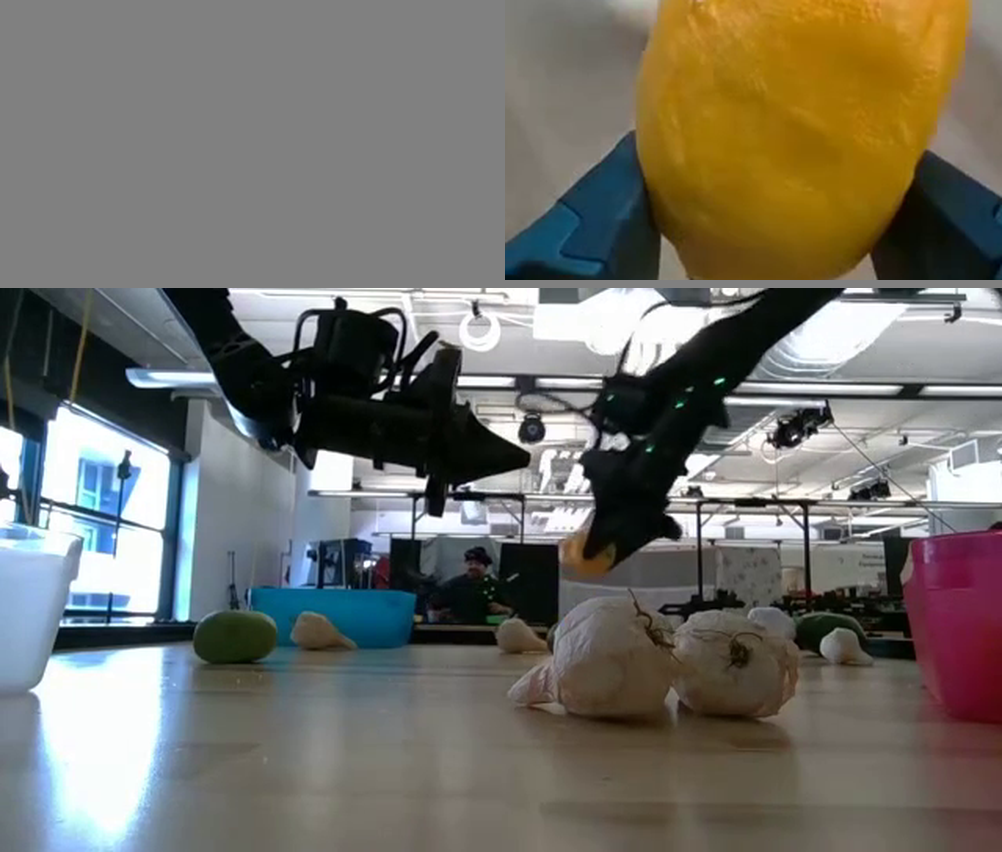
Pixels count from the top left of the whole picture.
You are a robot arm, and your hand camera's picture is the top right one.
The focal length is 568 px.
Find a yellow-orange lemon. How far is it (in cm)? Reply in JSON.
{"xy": [801, 48], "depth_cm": 7.3}
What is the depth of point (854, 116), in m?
0.075
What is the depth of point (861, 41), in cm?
7.3
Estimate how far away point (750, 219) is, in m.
0.076
